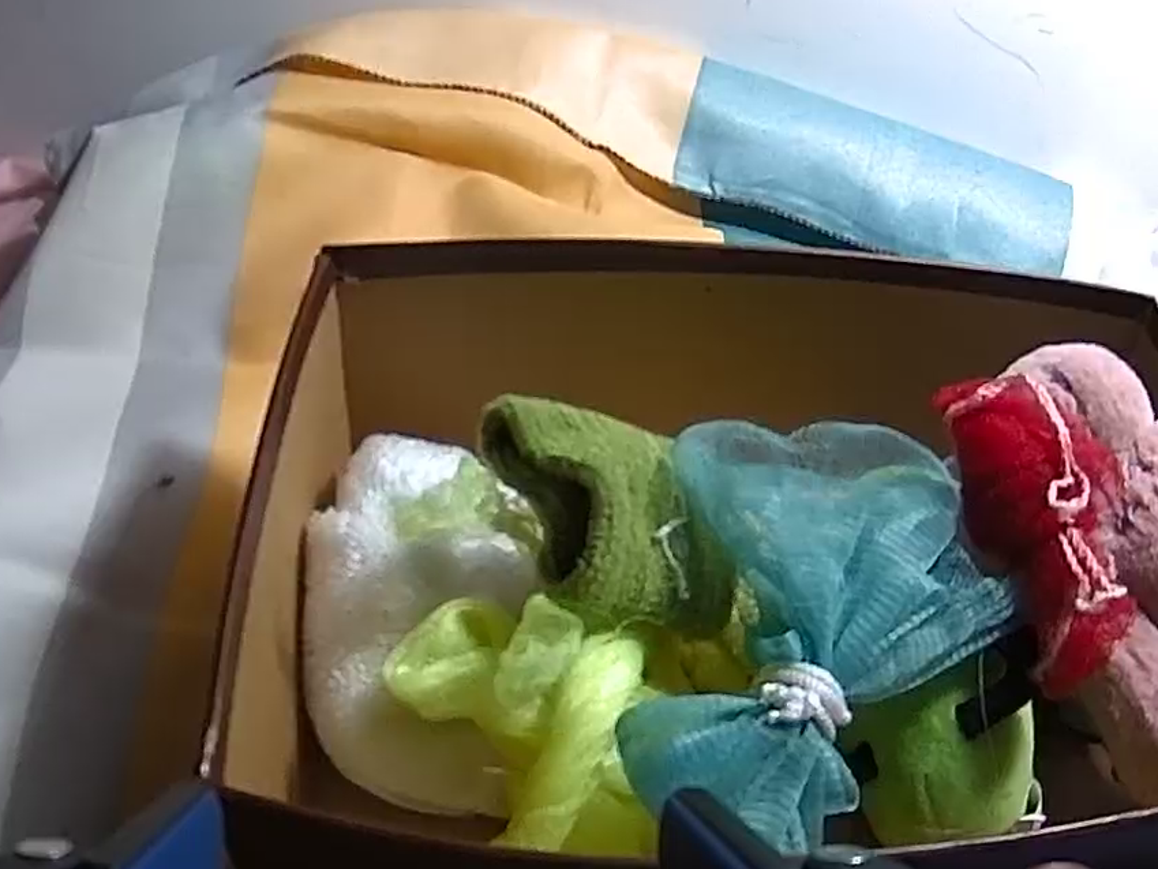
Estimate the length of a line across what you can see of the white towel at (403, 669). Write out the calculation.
Real size ≈ 11.6 cm
Endpoints: (380, 799), (445, 444)
Size in the image = √((445 − 380)² + (799 − 444)²) = 361 px
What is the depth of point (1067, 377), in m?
0.270
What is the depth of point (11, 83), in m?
0.576
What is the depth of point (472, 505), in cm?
27.2
